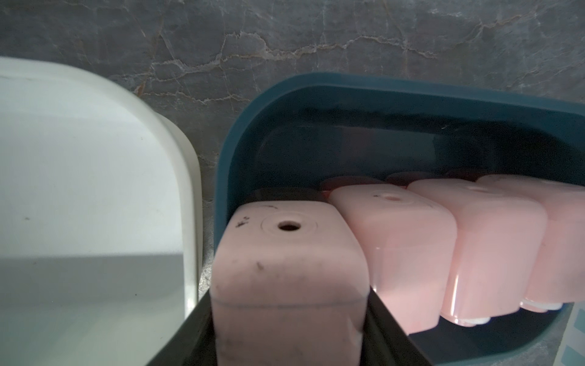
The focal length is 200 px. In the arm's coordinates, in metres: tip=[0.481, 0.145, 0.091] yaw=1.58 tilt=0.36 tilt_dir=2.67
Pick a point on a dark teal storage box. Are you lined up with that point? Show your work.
Dark teal storage box: at (324, 126)
Going straight down, the gripper lands at: (273, 229)
Offset right in the image ≈ 0.039 m
Offset up in the image ≈ 0.078 m
Image right, in the arm's axes = (cos(yaw), sin(yaw)) = (cos(1.58), sin(1.58)) = (-0.009, 1.000)
Image up, in the arm's axes = (-sin(yaw), cos(yaw)) = (-1.000, -0.009)
Move = offset right × image right + offset up × image up = 0.039 × (-0.009, 1.000) + 0.078 × (-1.000, -0.009) = (-0.078, 0.038) m
Target = tip + move = (0.481, 0.145) + (-0.078, 0.038) = (0.403, 0.183) m
Distance to move = √((-0.078)² + 0.038²) = 0.087 m
Lined up (within 0.02 m)? 0.087 ≥ 0.02, so no
